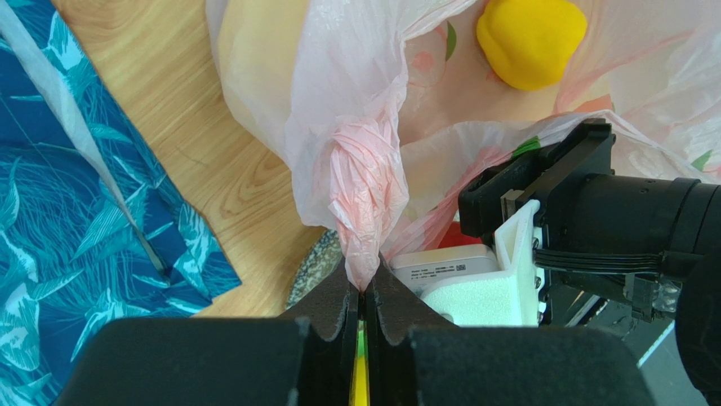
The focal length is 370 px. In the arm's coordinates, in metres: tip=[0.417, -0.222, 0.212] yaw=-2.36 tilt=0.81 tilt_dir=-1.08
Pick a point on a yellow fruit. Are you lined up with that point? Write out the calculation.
Yellow fruit: pixel (531, 42)
Where the gripper would land if it went straight down: (303, 204)
Gap right in the picture: about 0.197 m
Gap up in the picture: about 0.148 m
Picture right, in the arm's axes = (cos(yaw), sin(yaw)) = (cos(-2.36), sin(-2.36)) = (-0.710, -0.704)
Picture up, in the arm's axes = (-sin(yaw), cos(yaw)) = (0.704, -0.710)
Move = gap right * picture right + gap up * picture up = 0.197 * (-0.710, -0.704) + 0.148 * (0.704, -0.710) = (-0.036, -0.244) m
Goal = tip + move = (0.417, -0.222) + (-0.036, -0.244) = (0.381, -0.466) m
Length of the move = sqrt((-0.036)^2 + (-0.244)^2) = 0.247 m
Lined up (within 0.02 m)? 0.247 >= 0.02, so no
